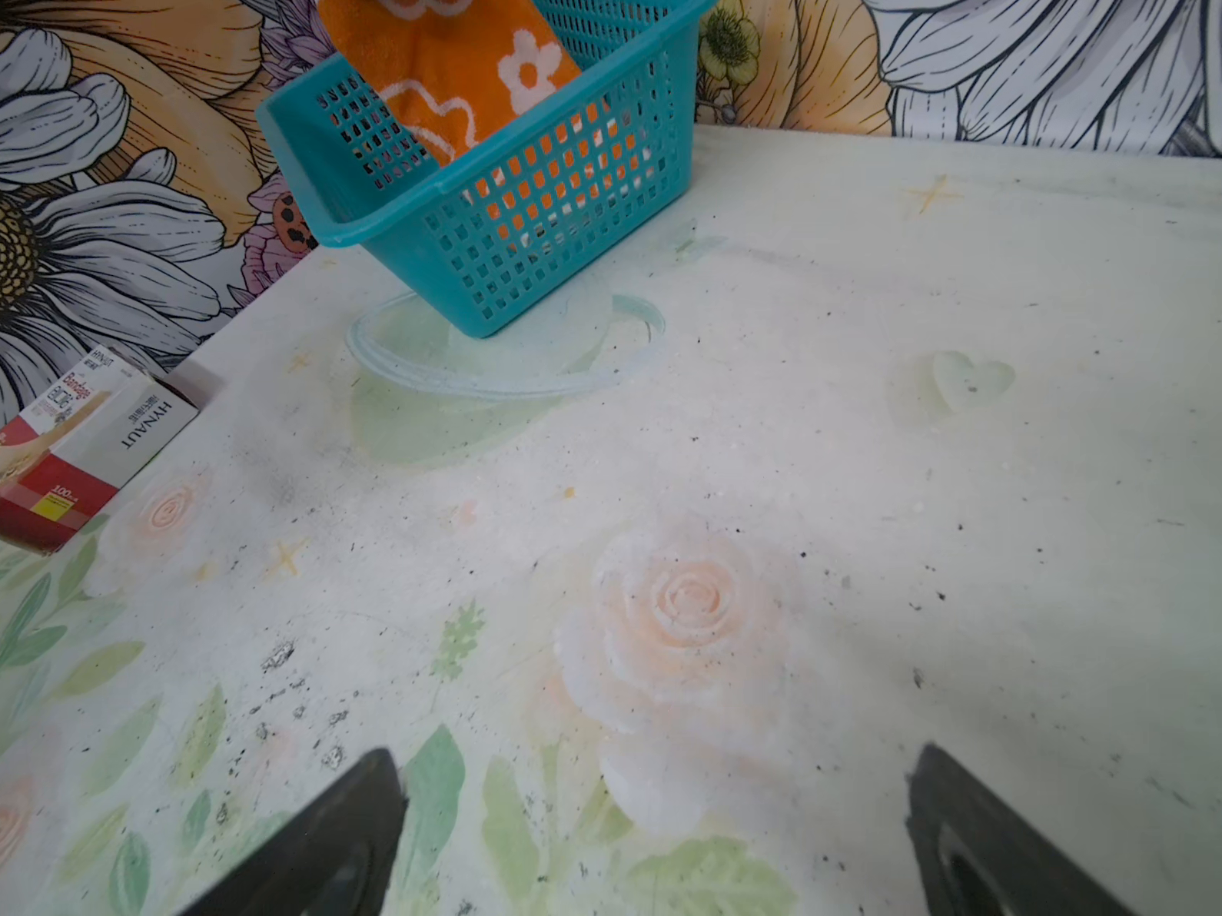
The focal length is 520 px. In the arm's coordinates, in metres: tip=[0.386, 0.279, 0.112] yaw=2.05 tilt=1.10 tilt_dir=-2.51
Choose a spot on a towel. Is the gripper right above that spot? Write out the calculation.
Towel: at (460, 59)
Going straight down, the gripper lands at: (735, 816)
Gap right in the picture: about -0.127 m
Gap up in the picture: about 0.406 m
Picture right, in the arm's axes = (cos(yaw), sin(yaw)) = (cos(2.05), sin(2.05)) = (-0.461, 0.887)
Picture up, in the arm's axes = (-sin(yaw), cos(yaw)) = (-0.887, -0.461)
Move = gap right * picture right + gap up * picture up = -0.127 * (-0.461, 0.887) + 0.406 * (-0.887, -0.461) = (-0.302, -0.300) m
Goal = tip + move = (0.386, 0.279) + (-0.302, -0.300) = (0.084, -0.021) m
Length of the move = sqrt((-0.302)^2 + (-0.300)^2) = 0.426 m
Lined up (within 0.02 m)? 0.426 >= 0.02, so no
